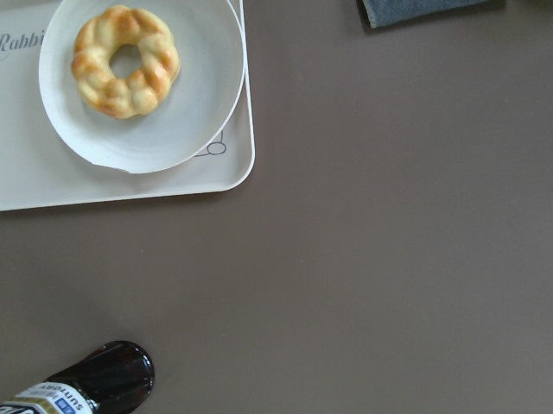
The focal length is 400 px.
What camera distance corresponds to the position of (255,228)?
37.2 centimetres

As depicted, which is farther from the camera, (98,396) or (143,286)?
(143,286)

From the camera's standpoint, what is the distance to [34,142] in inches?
15.98

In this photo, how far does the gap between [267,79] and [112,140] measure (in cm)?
16.1

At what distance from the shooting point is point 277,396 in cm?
36.5

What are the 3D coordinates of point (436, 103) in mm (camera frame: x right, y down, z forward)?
(140, -91, 351)

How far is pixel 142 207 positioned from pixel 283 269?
150mm

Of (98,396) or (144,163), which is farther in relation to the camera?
(144,163)

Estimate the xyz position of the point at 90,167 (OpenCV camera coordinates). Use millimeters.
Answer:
(-185, -38, 396)

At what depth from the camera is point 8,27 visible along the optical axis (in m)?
0.414

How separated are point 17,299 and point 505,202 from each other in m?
0.474

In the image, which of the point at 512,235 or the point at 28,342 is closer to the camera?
the point at 512,235

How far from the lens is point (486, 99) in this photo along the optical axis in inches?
13.61

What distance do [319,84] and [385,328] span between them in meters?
0.228

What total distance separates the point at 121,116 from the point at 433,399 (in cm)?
37.6

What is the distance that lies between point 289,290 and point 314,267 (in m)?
0.031

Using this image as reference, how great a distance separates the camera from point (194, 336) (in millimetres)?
378

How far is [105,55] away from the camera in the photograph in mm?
375

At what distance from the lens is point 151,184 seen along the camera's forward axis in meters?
0.385

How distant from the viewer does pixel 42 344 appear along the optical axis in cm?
40.0

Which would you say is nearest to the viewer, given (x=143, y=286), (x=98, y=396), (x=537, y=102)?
(x=98, y=396)

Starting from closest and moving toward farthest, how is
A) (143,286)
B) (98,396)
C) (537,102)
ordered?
(98,396) < (537,102) < (143,286)

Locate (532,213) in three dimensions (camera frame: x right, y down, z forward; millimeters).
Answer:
(216, 7, 338)
